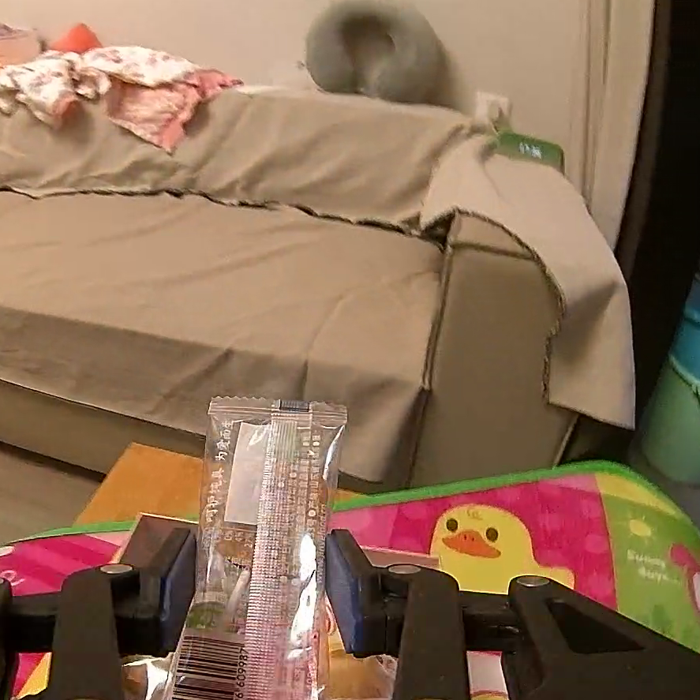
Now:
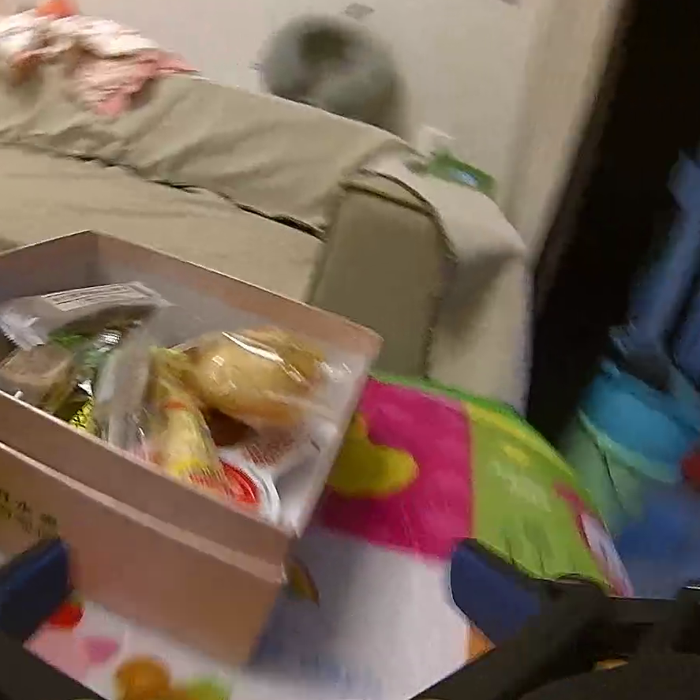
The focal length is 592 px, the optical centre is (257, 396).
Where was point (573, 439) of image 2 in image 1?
[666, 384]
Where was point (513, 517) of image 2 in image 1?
[644, 605]
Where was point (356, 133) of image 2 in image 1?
[422, 126]
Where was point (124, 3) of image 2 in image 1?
[144, 20]
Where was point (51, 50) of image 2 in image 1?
[90, 91]
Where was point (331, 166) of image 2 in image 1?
[404, 160]
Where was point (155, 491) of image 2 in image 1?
out of view
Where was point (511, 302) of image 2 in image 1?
[617, 329]
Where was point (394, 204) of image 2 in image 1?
[500, 254]
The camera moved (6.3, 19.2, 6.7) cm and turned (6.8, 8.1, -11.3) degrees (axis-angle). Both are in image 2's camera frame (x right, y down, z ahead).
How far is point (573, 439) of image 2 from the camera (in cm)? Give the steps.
Same point in image 1: (666, 384)
Lens distortion: too large to triangulate
Estimated depth ≈ 126.1 cm
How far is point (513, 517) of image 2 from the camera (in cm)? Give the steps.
Same point in image 1: (644, 605)
Lens distortion: too large to triangulate
Estimated depth ≈ 31.6 cm
